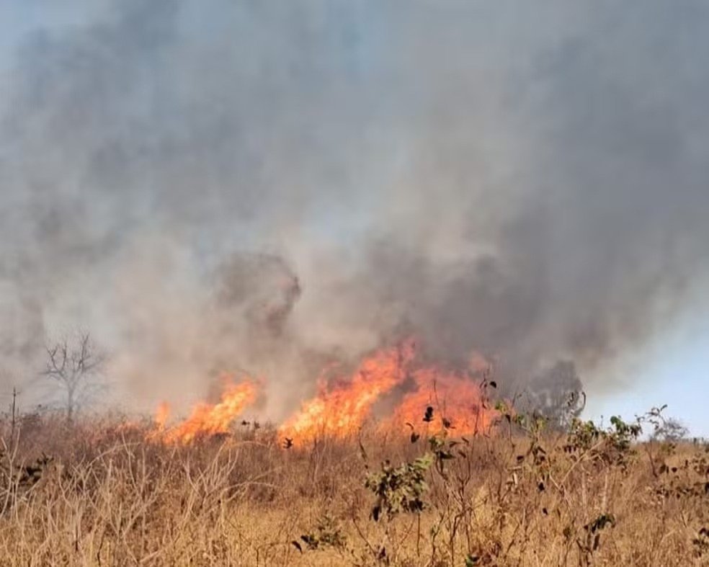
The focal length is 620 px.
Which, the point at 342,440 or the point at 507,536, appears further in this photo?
the point at 342,440

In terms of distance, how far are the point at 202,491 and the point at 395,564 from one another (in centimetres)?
261

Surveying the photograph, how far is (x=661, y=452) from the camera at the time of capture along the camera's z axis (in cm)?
1289

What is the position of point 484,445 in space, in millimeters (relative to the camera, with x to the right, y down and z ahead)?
(3197, 3986, 15281)

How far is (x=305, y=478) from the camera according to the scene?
502 inches

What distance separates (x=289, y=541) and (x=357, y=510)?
2548 millimetres

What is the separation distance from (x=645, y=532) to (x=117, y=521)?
647cm

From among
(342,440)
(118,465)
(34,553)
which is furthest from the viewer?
(342,440)

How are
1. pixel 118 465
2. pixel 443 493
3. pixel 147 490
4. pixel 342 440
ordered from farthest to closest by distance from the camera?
pixel 342 440 > pixel 118 465 > pixel 443 493 > pixel 147 490

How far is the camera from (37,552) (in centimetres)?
487

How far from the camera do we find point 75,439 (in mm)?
14828

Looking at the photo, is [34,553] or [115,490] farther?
[115,490]

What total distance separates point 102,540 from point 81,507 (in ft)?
1.05

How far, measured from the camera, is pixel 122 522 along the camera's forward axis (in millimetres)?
7301

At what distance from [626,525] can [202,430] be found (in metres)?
11.0

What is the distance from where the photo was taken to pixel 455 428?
605cm

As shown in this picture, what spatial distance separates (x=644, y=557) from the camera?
6.66 metres

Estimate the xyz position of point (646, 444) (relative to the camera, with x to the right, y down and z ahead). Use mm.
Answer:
(7175, 3946, 15266)

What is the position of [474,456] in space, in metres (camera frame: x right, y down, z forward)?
(2.94, 4.23, 15.21)

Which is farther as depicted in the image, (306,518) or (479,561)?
(306,518)

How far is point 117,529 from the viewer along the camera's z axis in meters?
5.26

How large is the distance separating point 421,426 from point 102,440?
32.7 ft

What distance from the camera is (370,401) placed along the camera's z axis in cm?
1936
